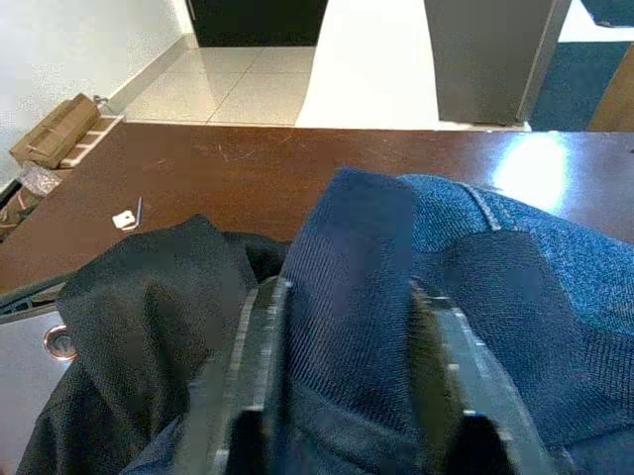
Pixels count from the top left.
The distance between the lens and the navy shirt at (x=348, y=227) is 11 cm.
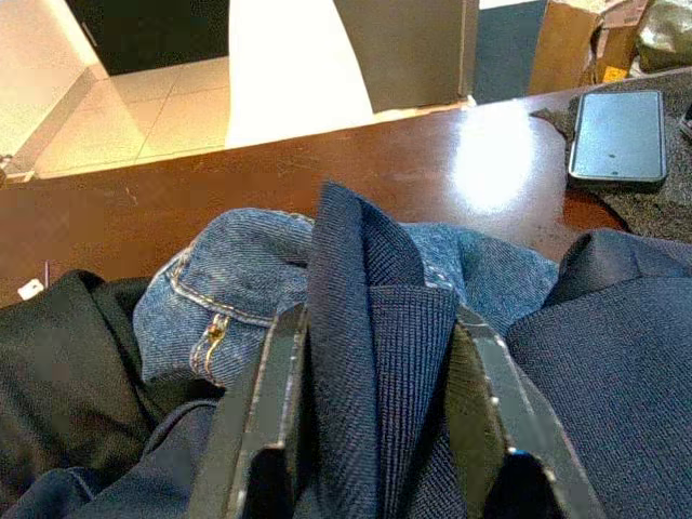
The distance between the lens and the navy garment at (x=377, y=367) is 8 cm.
